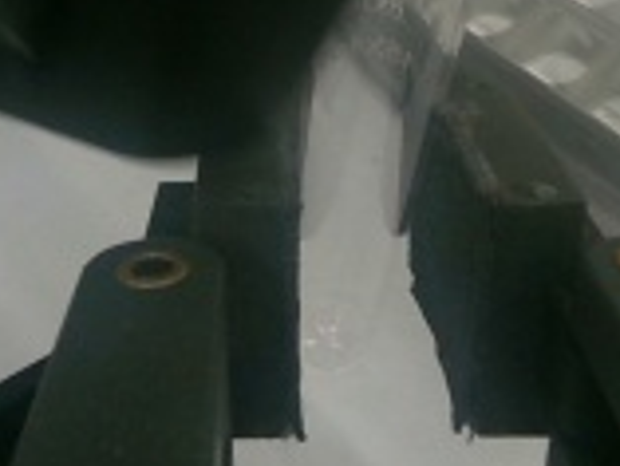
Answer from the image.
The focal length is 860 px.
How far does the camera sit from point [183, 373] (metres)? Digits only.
0.061
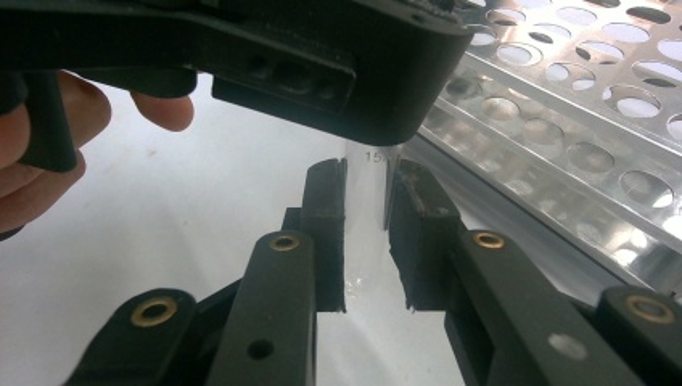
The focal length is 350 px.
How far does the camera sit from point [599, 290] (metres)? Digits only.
0.160
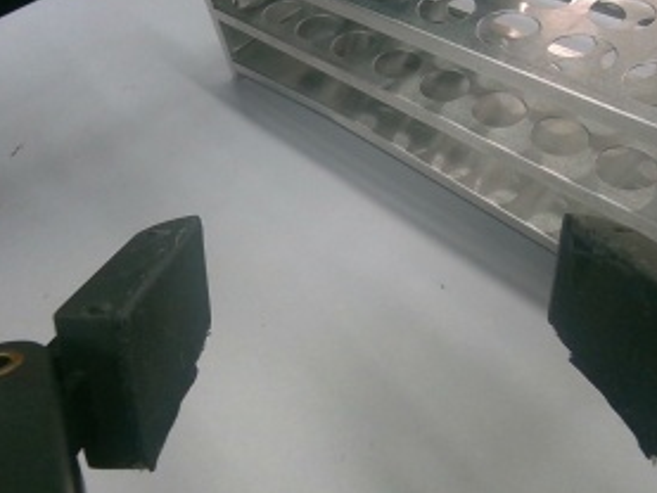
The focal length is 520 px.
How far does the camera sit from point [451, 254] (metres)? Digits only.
0.197
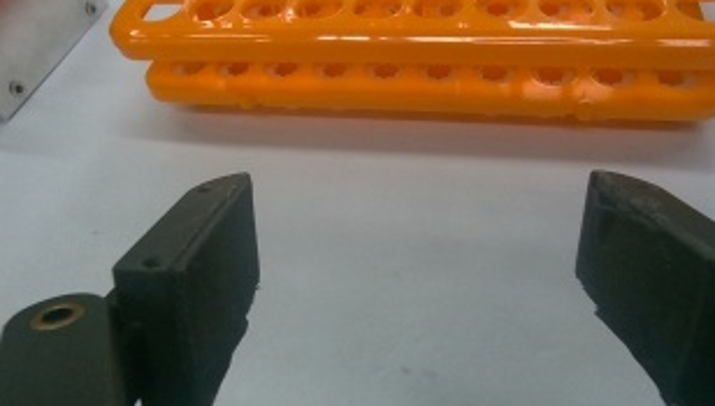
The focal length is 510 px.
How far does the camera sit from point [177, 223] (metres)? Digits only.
0.083
